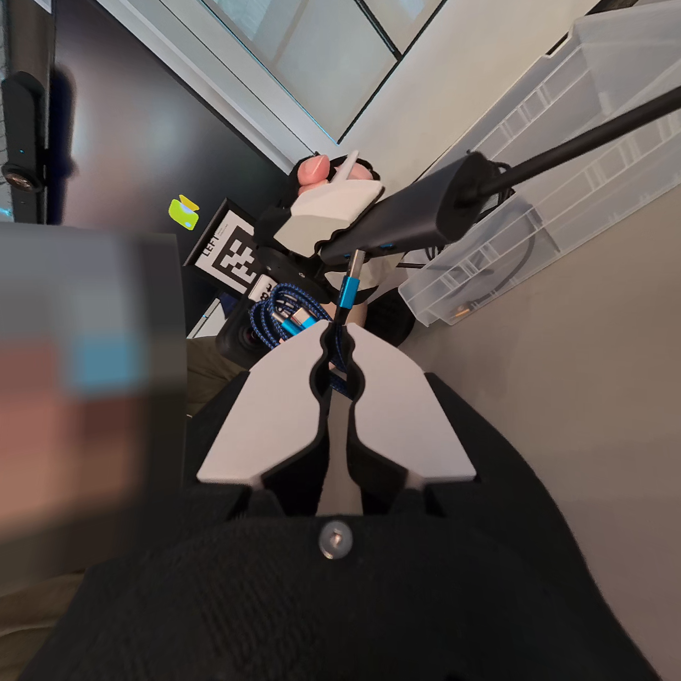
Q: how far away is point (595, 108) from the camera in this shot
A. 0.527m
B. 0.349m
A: B
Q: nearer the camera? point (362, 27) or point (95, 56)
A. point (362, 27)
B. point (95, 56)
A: B
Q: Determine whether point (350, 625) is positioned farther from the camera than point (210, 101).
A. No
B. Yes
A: A
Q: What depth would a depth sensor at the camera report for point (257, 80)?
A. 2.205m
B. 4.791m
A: A
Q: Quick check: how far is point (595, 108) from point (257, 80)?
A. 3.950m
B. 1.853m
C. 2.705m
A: C
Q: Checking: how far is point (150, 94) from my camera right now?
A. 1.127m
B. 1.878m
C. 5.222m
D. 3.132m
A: A
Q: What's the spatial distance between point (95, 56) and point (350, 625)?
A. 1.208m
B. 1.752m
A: B
